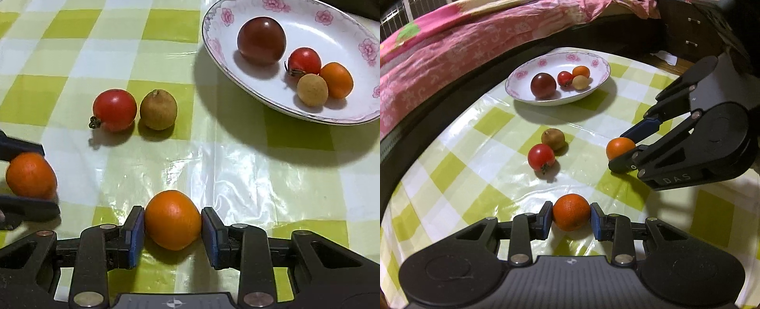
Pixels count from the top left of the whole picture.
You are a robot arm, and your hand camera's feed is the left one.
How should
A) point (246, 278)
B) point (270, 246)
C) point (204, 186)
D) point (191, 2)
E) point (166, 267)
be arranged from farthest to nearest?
point (191, 2) → point (204, 186) → point (166, 267) → point (270, 246) → point (246, 278)

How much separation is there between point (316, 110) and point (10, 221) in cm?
21.9

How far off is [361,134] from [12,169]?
10.02 inches

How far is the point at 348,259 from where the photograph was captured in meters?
0.070

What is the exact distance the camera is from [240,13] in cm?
26.2

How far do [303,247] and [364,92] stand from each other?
0.660 feet

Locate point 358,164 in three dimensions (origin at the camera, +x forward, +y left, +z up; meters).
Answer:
(0.196, -0.129, -0.009)

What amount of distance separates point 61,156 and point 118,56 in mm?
111

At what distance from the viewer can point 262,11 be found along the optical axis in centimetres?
27.1

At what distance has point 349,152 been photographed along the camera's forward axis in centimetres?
20.2

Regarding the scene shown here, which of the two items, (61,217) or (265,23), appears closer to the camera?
(61,217)

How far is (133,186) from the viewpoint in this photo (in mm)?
183

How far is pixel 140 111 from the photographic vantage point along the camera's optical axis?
19.9 cm

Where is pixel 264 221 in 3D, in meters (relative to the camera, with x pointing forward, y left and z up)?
(0.173, -0.046, -0.042)

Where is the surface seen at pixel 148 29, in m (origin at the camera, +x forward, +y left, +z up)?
(0.270, 0.041, 0.125)

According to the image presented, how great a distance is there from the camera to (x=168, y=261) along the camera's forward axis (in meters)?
0.158

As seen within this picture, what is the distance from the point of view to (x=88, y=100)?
0.719 feet

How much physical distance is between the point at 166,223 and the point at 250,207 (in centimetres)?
6.6

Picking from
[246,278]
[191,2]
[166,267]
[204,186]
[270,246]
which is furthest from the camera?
[191,2]

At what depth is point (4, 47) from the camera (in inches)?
9.86

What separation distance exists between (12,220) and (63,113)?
10.7 cm

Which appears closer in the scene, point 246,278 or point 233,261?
point 246,278
